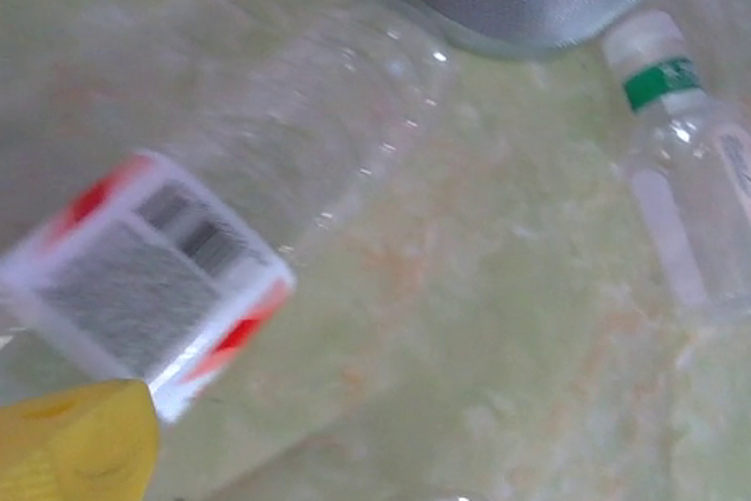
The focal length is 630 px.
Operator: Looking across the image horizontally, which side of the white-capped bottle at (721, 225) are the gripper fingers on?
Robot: Left.
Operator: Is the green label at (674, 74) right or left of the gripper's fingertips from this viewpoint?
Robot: Right.
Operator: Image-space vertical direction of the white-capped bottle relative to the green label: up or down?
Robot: Down.
